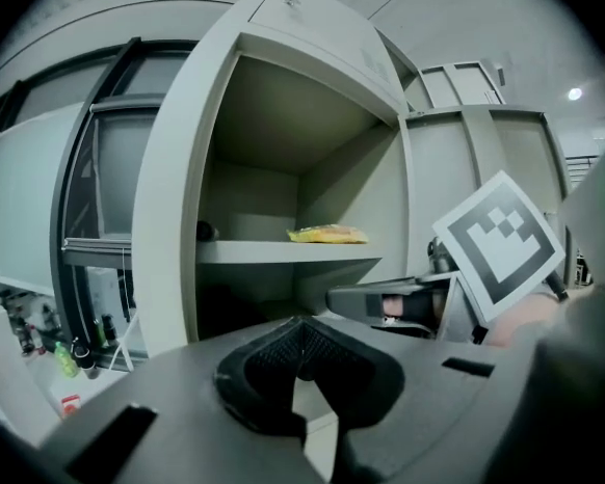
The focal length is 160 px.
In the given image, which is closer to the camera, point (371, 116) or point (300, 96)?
point (300, 96)

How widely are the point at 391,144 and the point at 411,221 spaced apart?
14.6 centimetres

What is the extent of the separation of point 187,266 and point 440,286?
0.522 feet

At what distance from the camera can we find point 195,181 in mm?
89

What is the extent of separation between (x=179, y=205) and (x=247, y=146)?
36.4 centimetres

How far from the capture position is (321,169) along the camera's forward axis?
422 mm

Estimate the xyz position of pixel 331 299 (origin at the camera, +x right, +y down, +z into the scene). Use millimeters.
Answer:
(27, 55, 142)

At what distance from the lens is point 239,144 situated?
339 mm

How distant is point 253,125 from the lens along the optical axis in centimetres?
26.6

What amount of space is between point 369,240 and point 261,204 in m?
0.369

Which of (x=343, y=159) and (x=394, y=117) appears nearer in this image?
(x=394, y=117)

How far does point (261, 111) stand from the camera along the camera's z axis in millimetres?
226

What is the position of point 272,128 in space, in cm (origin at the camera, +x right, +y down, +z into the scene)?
(-6.1, -23.7, 28.0)

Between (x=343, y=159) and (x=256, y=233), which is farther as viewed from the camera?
(x=256, y=233)

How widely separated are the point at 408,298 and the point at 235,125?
0.386 meters

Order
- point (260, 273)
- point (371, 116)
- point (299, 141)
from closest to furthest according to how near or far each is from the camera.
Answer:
point (371, 116) → point (299, 141) → point (260, 273)

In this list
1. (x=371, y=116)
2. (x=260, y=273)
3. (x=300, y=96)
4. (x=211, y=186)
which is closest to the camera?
(x=300, y=96)

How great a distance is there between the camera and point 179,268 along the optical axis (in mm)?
75

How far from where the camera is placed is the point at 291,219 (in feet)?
1.832

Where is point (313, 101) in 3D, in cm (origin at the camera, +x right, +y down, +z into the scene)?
(1.9, -22.7, 20.1)

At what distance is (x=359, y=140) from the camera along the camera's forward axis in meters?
0.290

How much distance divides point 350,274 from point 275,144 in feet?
1.153

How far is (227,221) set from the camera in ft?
1.505
